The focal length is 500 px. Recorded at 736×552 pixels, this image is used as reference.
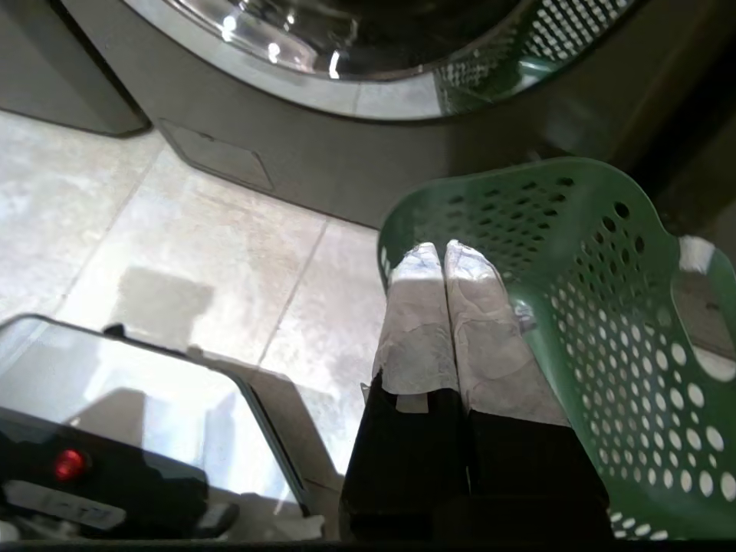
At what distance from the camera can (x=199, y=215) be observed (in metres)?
0.864

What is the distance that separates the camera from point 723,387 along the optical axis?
1.319 ft

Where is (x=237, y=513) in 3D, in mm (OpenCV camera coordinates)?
(-121, 221, 469)

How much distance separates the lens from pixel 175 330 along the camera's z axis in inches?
31.14

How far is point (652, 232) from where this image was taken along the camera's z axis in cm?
45.7

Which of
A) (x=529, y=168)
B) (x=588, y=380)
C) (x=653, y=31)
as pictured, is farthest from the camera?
(x=588, y=380)

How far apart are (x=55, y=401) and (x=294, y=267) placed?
38.9 centimetres

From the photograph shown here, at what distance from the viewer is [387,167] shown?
0.628 meters

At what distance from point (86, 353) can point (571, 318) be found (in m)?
0.579

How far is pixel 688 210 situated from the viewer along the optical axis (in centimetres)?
46.7

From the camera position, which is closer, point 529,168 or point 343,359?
point 529,168

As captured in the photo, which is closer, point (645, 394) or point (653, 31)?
point (653, 31)

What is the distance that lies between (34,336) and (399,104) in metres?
0.441

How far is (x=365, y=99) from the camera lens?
504mm

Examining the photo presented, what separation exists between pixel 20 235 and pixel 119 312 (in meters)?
0.238

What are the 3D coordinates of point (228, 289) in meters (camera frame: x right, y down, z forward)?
(-0.222, 0.021, 0.810)

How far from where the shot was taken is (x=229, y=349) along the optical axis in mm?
774

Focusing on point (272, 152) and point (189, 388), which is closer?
point (189, 388)

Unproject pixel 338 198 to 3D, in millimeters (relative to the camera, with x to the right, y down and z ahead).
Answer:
(-43, -119, 760)

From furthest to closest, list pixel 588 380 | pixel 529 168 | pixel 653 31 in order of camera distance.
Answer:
1. pixel 588 380
2. pixel 529 168
3. pixel 653 31

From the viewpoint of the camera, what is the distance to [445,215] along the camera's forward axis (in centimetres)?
53.6

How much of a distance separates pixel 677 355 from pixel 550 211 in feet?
0.662

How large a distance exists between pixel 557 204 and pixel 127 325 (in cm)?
66.1
